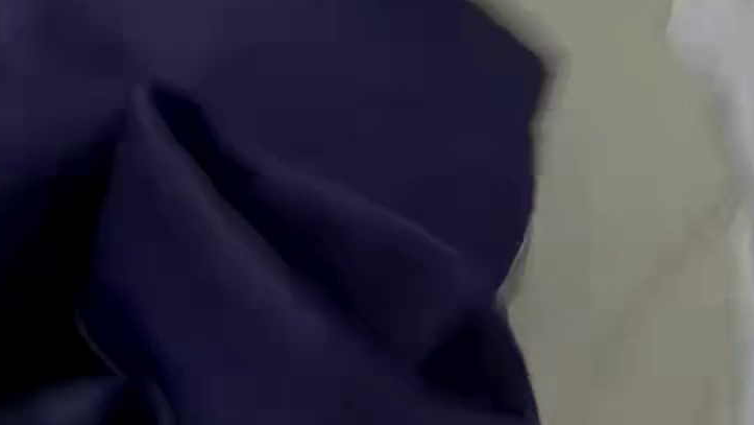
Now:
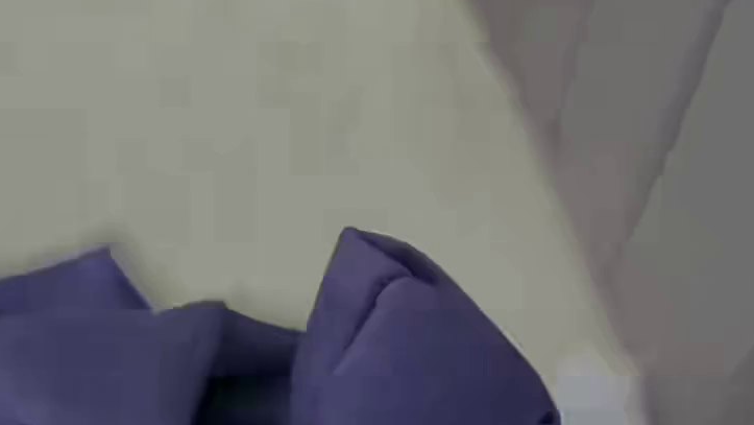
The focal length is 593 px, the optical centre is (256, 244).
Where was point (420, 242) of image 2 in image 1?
out of view
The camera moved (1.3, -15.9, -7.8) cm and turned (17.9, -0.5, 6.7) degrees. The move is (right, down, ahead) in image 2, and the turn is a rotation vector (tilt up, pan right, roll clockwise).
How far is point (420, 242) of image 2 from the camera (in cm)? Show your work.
Match in image 1: out of view, so can't triangulate
Depth ≈ 45.4 cm
